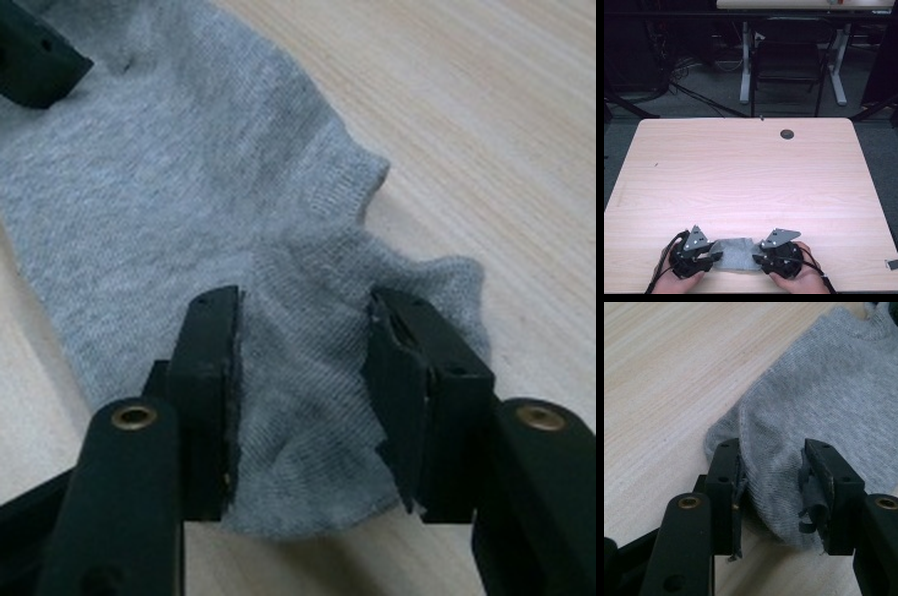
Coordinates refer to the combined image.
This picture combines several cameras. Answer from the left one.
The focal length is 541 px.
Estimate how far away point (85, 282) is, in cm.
10.9
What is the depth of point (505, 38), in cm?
15.8
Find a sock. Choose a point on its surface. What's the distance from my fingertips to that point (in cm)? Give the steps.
Where the fingertips would meet: at (301, 339), depth ≈ 11.2 cm
Sock: at (157, 159), depth ≈ 12.5 cm
Forward = object depth - fingertip depth = 12.5 - 11.2 = 1.3 cm
Right of the fingertips ≈ -3.2 cm
Down from the fingertips ≈ -4.0 cm
Total distance = √(forward² + right² + down²) = √(1.3² + (-3.2)² + (-4.0)²) = 5.3 cm
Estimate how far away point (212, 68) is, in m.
0.123
